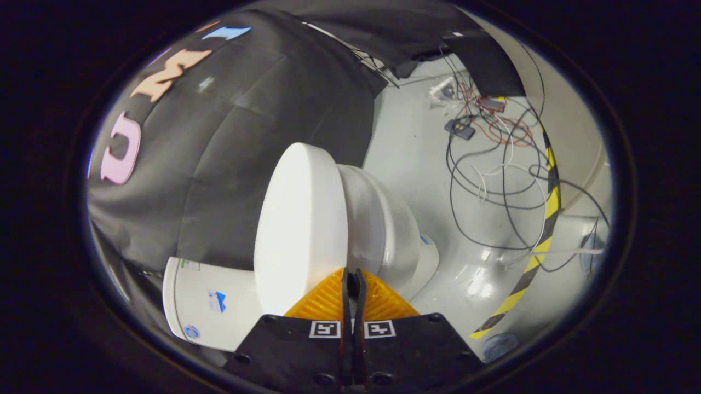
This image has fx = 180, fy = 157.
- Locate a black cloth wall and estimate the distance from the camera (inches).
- (219,164), 18 in
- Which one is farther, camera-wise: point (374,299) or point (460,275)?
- point (460,275)
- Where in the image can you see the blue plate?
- blue plate not visible
